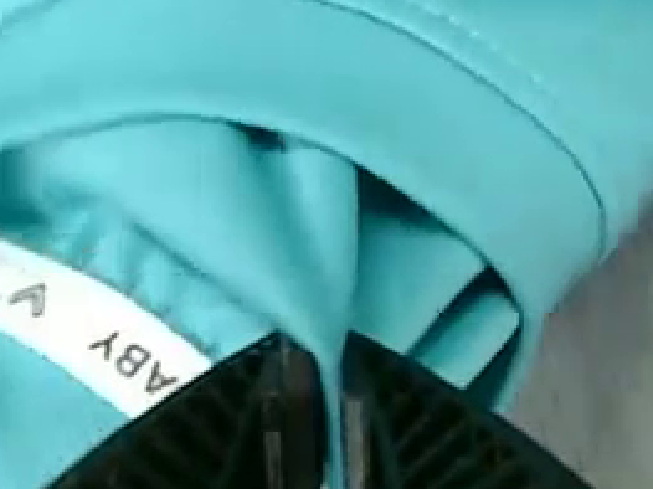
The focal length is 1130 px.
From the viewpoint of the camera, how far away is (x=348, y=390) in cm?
12.4

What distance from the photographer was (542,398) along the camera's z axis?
0.29m

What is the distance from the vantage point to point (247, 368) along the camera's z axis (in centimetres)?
12.8

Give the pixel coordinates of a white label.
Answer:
(6, 291)

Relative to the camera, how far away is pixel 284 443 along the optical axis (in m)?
0.12

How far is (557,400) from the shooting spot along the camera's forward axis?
29.1 centimetres

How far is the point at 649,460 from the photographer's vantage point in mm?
292
